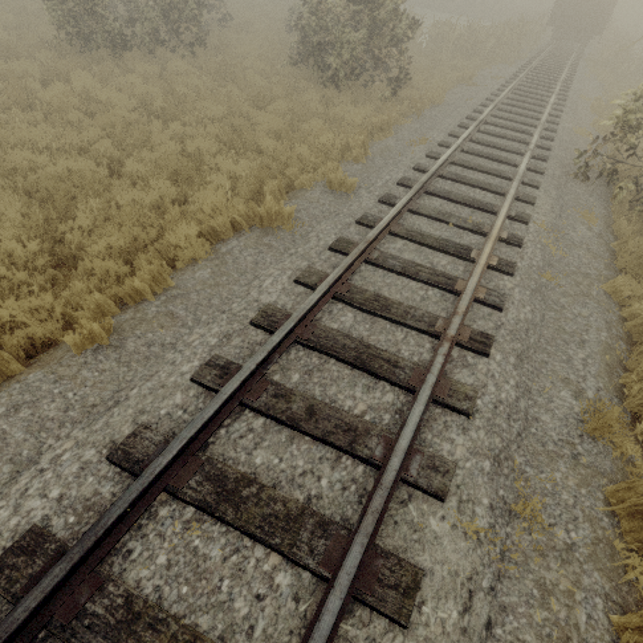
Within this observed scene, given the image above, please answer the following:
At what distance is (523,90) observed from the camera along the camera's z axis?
16.9 metres

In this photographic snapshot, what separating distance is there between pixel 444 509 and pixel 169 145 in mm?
8367

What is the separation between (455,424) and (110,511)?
2929 mm

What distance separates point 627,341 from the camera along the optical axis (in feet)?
19.5

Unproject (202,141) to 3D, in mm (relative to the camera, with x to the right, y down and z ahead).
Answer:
(-2423, -3629, 9114)

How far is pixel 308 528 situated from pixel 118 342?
9.30ft

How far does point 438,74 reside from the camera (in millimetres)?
18862

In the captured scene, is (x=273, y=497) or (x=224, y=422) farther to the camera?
(x=224, y=422)

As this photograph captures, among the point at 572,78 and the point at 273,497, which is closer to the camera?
the point at 273,497

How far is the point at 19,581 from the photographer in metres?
2.52

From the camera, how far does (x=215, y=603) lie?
2.57 metres

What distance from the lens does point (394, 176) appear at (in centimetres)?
859

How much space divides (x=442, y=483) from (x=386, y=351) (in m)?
1.56

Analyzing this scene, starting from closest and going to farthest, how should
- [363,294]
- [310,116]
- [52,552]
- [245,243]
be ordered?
[52,552], [363,294], [245,243], [310,116]

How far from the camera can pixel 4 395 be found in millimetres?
3890

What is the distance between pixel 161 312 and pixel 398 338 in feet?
8.95

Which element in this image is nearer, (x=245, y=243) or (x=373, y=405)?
(x=373, y=405)

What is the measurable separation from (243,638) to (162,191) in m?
6.88

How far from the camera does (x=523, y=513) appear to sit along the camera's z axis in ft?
11.2

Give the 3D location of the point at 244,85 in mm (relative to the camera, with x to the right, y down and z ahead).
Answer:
(-2275, -6965, 13459)

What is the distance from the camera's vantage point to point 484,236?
277 inches

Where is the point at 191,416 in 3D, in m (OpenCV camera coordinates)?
(-1.13, 0.85, 3.68)

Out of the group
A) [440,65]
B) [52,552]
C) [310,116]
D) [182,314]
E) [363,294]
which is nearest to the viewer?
[52,552]
